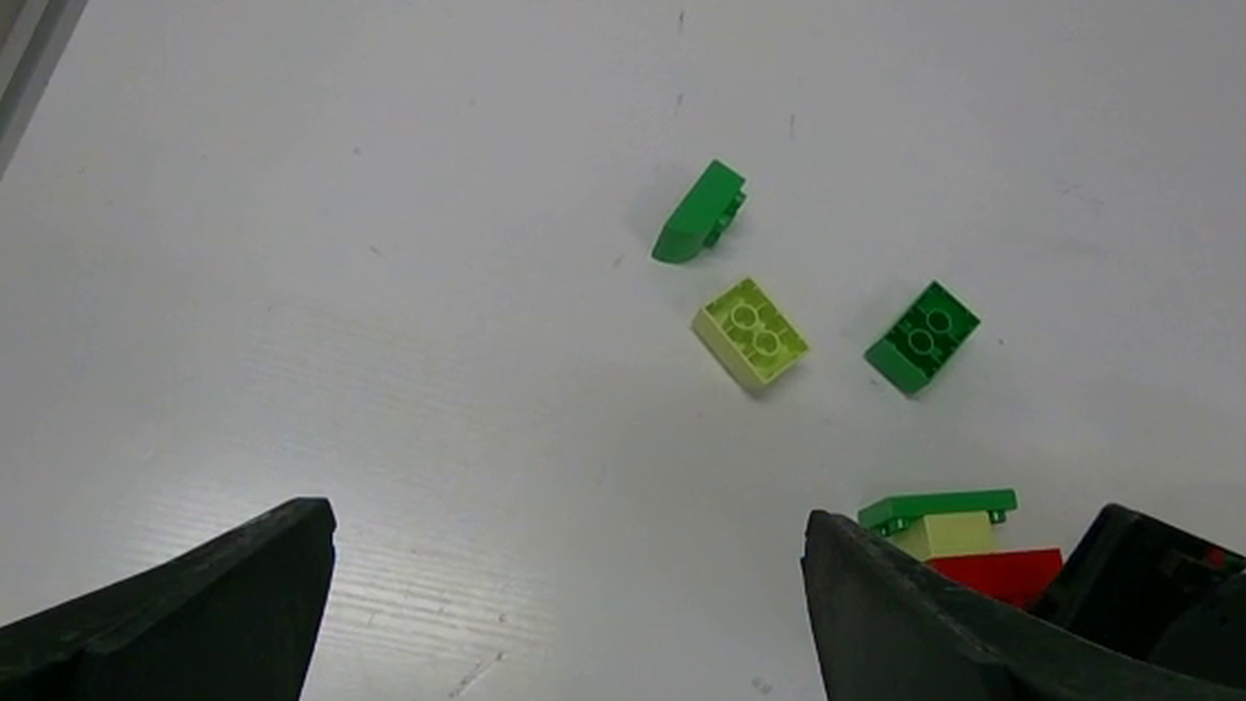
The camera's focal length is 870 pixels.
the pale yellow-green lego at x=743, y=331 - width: 5 cm
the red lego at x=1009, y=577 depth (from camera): 38 cm
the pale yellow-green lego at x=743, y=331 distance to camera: 41 cm
